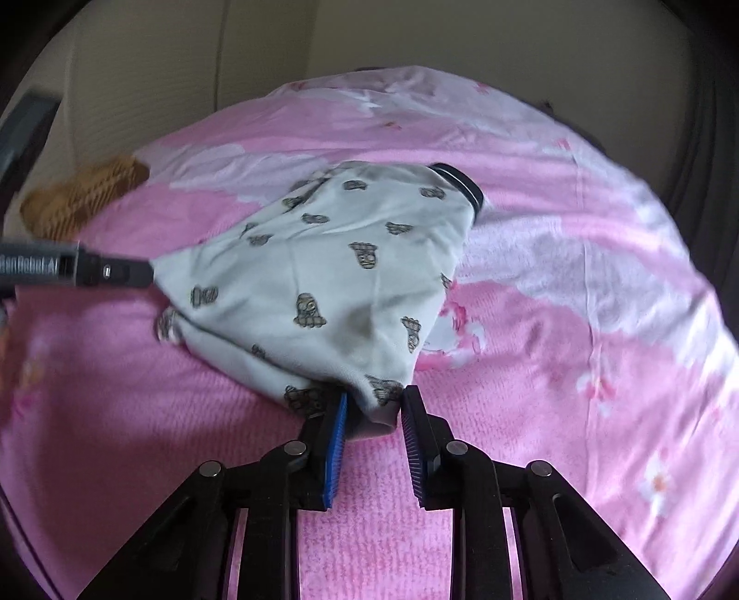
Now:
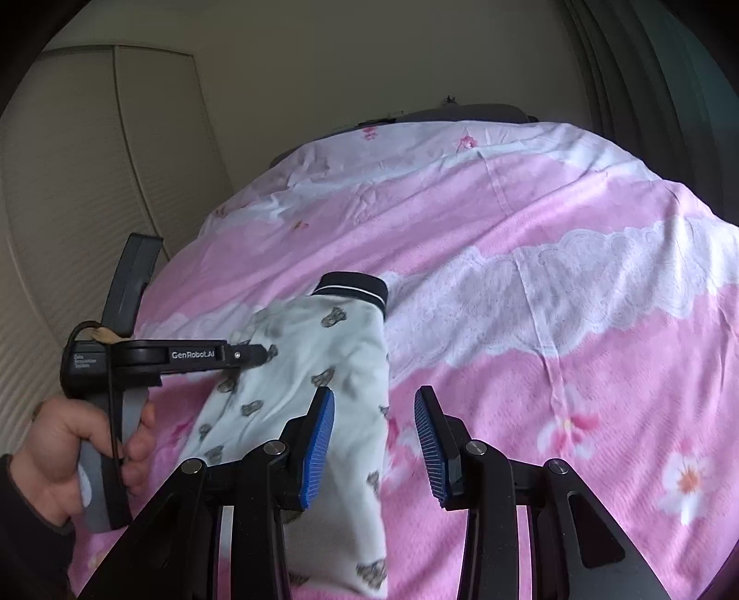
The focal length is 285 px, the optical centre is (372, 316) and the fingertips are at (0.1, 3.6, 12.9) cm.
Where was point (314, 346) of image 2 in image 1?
[402, 203]
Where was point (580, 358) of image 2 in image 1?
[615, 342]
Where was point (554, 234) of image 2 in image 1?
[616, 248]
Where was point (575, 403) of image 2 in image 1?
[605, 369]
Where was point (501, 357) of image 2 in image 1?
[558, 308]
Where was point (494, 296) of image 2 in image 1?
[561, 262]
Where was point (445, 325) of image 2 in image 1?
[517, 262]
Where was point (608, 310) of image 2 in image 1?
[639, 322]
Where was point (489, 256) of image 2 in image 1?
[566, 233]
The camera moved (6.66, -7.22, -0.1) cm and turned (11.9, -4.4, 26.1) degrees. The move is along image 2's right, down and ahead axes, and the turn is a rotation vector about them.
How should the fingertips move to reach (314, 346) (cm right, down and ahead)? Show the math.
Match in image 1: (402, 203)
Lens distortion: too large to triangulate
Depth ≈ 23.7 cm
Right of the camera ≈ -5.0 cm
Down from the camera ≈ 2.5 cm
From the fingertips = (right, down, depth) - fingertips = (-5.0, 2.5, 23.7) - (0.1, 3.6, 12.9) = (-5.1, -1.1, 10.8) cm
Would closing now pinch that exact spot? no
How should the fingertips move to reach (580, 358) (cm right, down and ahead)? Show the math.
Match in image 1: (615, 342)
Lens distortion: too large to triangulate
Depth ≈ 16.9 cm
Right of the camera ≈ 15.5 cm
Down from the camera ≈ 3.1 cm
From the fingertips = (right, down, depth) - fingertips = (15.5, 3.1, 16.9) - (0.1, 3.6, 12.9) = (15.4, -0.5, 4.0) cm
Would closing now pinch that exact spot? no
